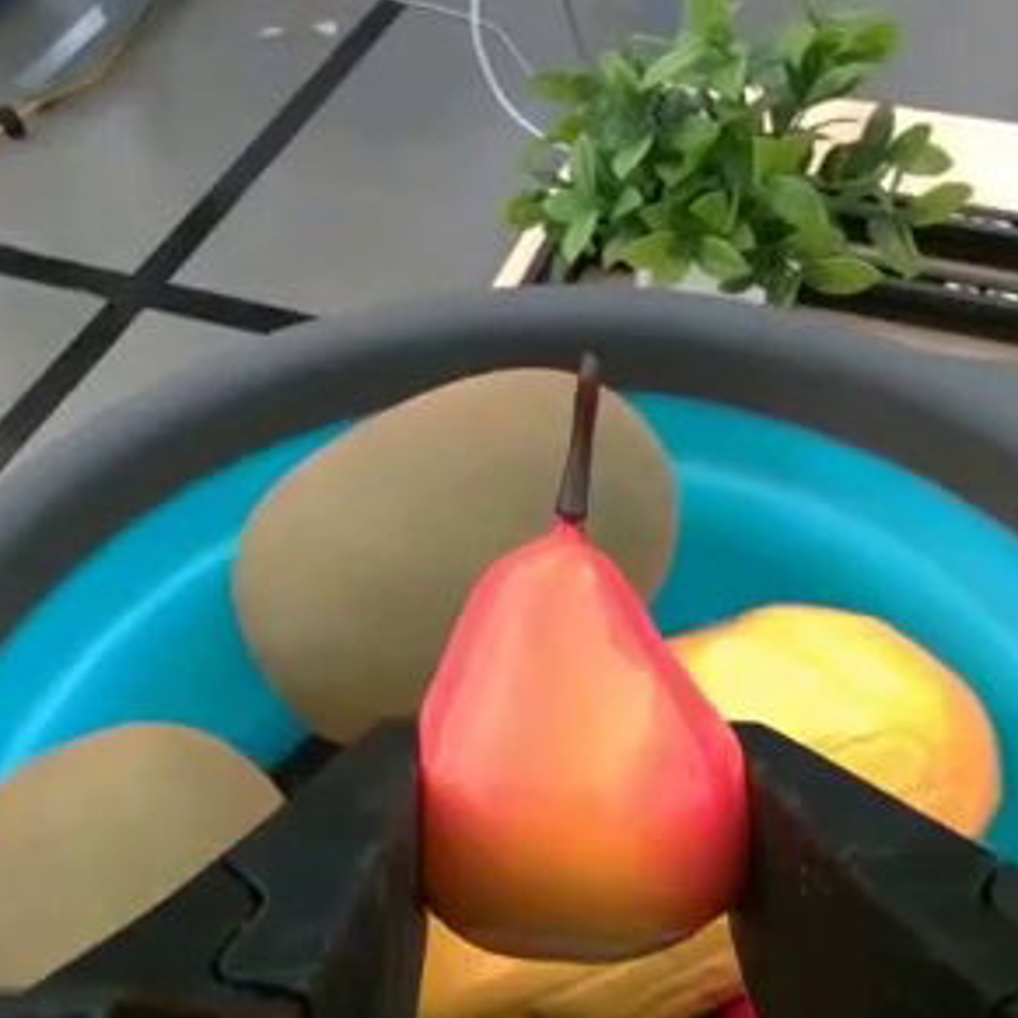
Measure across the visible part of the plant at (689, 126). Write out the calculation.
Real size ≈ 15.5 cm
Edges: (553, 100), (938, 174)
Size in the image = √((938 − 553)² + (174 − 100)²) = 392 px
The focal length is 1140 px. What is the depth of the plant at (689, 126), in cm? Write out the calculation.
Distance from the camera = focal length × real size ÷ size in the image = 1140 × 15.5 ÷ 392 = 45.1 cm
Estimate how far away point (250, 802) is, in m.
0.15
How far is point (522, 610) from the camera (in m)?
0.10
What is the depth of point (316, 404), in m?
0.19
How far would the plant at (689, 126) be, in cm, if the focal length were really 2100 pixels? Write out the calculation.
Distance from the camera = focal length × real size ÷ size in the image = 2100 × 15.5 ÷ 392 = 83.0 cm
